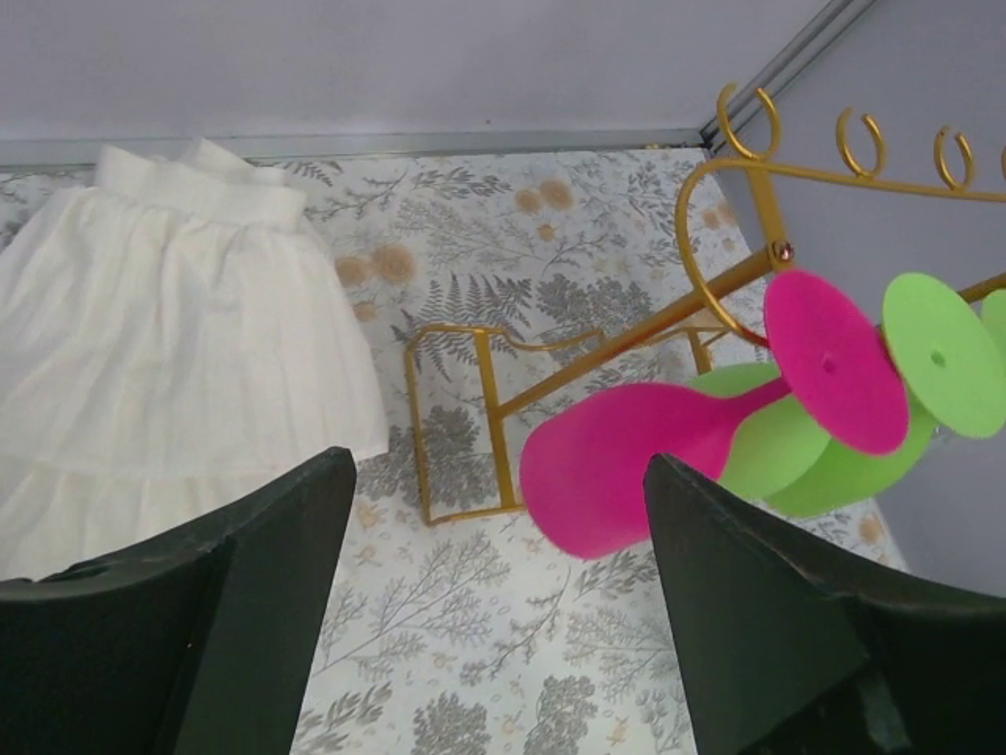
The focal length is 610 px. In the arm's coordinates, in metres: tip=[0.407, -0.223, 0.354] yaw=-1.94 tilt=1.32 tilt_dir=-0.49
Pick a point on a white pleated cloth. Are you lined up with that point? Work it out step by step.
White pleated cloth: at (186, 353)
Going straight down, the gripper lands at: (295, 589)
Gap right in the picture ≈ -0.096 m
Gap up in the picture ≈ 0.141 m
Picture right, in the arm's axes = (cos(yaw), sin(yaw)) = (cos(-1.94), sin(-1.94)) = (-0.361, -0.933)
Picture up, in the arm's axes = (-sin(yaw), cos(yaw)) = (0.933, -0.361)
Move = gap right · picture right + gap up · picture up = -0.096 · (-0.361, -0.933) + 0.141 · (0.933, -0.361) = (0.166, 0.039) m
Target = tip + move = (0.407, -0.223) + (0.166, 0.039) = (0.573, -0.184) m
Length of the move = √(0.166² + 0.039²) = 0.171 m
Lined up (within 0.02 m)? 0.171 ≥ 0.02, so no
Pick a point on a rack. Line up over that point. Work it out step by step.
Rack: at (679, 318)
Going straight down, the gripper lands at: (295, 589)
Gap right in the picture ≈ 0.127 m
Gap up in the picture ≈ 0.106 m
Picture right, in the arm's axes = (cos(yaw), sin(yaw)) = (cos(-1.94), sin(-1.94)) = (-0.361, -0.933)
Picture up, in the arm's axes = (-sin(yaw), cos(yaw)) = (0.933, -0.361)
Move = gap right · picture right + gap up · picture up = 0.127 · (-0.361, -0.933) + 0.106 · (0.933, -0.361) = (0.053, -0.157) m
Target = tip + move = (0.407, -0.223) + (0.053, -0.157) = (0.460, -0.380) m
Length of the move = √(0.053² + (-0.157)²) = 0.166 m
Lined up to begin with (within 0.02 m)? 0.166 ≥ 0.02, so no
